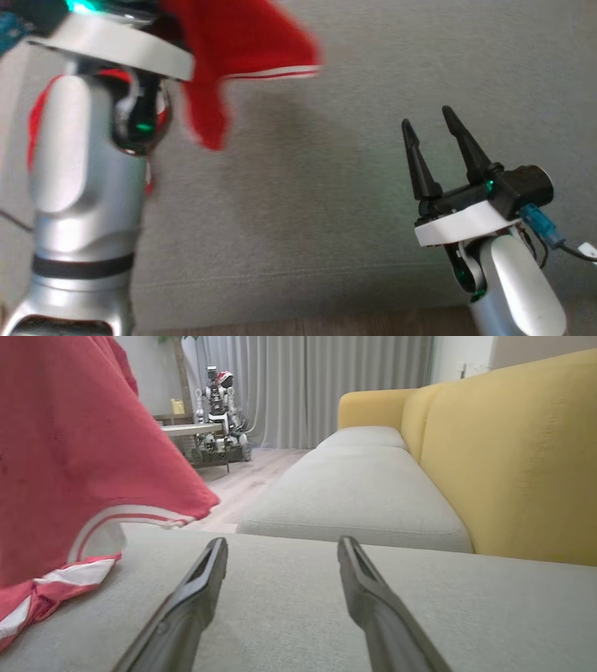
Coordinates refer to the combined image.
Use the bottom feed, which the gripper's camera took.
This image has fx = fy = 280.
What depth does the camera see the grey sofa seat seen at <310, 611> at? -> Around 31.0 centimeters.
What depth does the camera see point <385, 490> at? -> Around 76.2 centimeters.
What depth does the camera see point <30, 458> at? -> Around 19.2 centimeters.
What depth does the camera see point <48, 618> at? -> Around 30.7 centimeters.
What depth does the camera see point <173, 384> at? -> Around 304.0 centimeters.
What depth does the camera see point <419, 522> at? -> Around 62.1 centimeters.
